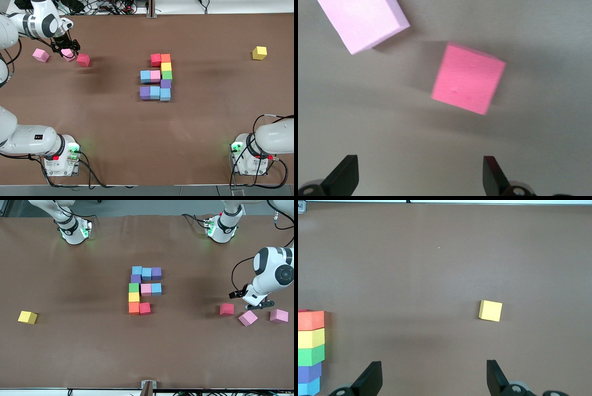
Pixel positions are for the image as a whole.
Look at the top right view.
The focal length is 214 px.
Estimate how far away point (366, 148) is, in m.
0.322
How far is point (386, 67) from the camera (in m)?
0.284
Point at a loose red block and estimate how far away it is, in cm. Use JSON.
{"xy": [467, 86], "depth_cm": 22.3}
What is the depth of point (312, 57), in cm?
28.8
